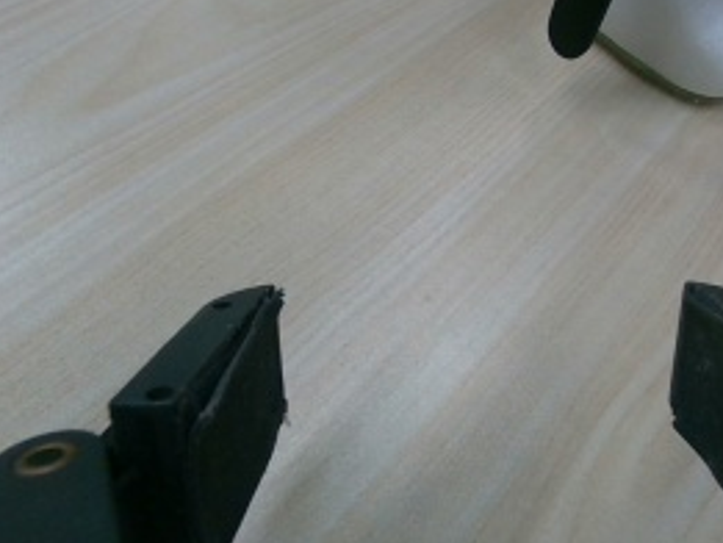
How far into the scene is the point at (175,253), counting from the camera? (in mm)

154 mm

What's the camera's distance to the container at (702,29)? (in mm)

196 mm

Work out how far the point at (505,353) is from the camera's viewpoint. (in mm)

136 mm

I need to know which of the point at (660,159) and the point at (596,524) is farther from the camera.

the point at (660,159)

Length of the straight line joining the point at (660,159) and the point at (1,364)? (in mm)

177 mm

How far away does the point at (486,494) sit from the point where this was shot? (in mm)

118 mm

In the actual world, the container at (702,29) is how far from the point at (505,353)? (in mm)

147 mm

